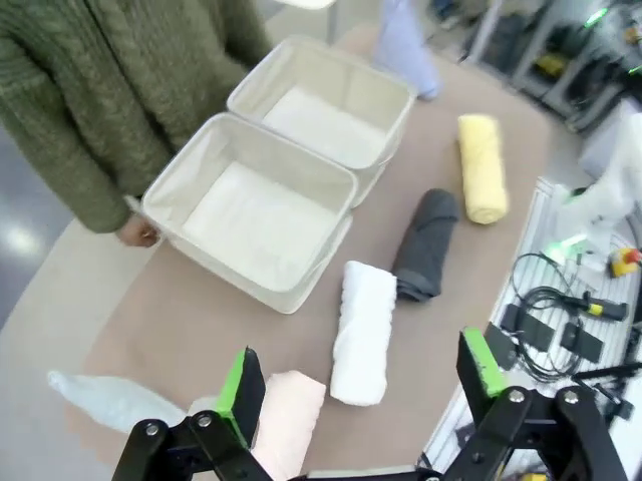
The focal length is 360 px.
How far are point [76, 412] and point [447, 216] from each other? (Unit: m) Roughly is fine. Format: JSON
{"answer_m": 0.77}
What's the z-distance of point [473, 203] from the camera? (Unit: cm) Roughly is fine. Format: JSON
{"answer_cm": 62}
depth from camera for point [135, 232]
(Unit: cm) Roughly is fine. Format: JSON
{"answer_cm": 70}
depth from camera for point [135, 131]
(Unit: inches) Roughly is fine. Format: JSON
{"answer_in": 21}
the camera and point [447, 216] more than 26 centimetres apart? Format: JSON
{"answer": true}
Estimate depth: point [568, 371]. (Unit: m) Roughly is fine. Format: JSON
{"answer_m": 0.68}
